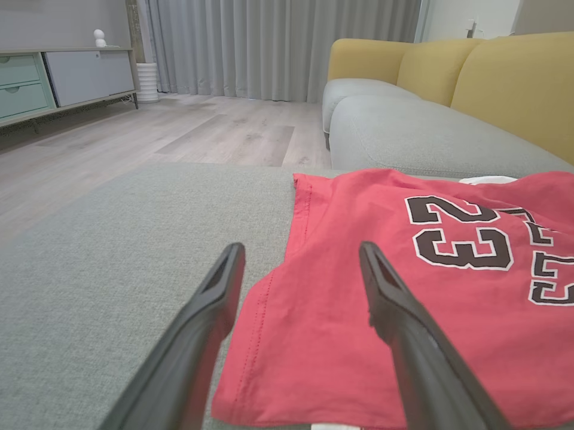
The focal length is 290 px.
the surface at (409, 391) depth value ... 6.3 centimeters
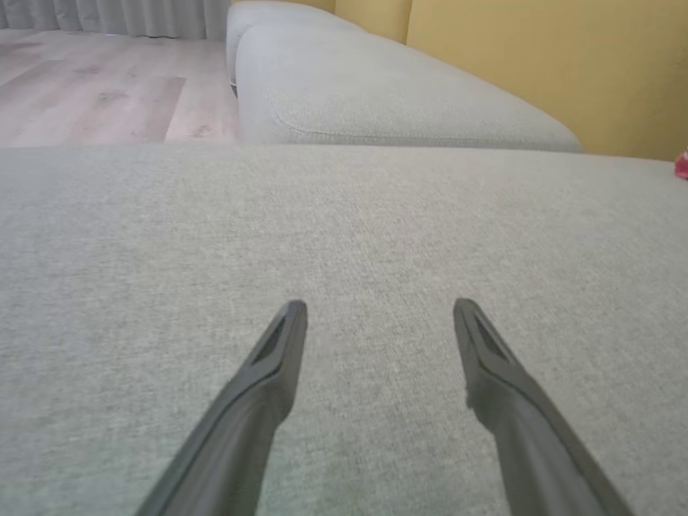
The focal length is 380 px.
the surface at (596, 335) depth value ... 15.4 centimeters
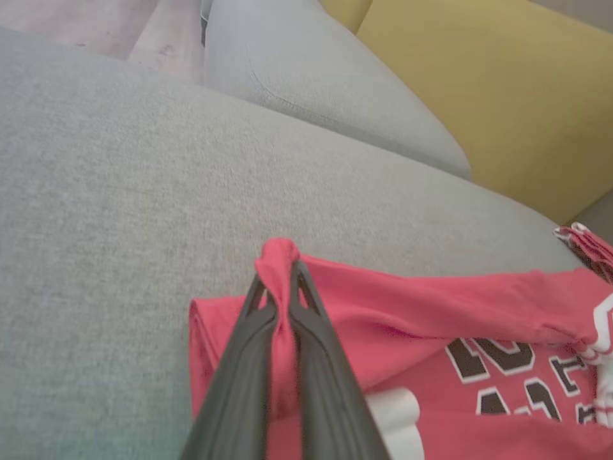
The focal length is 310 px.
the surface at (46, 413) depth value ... 8.8 centimeters
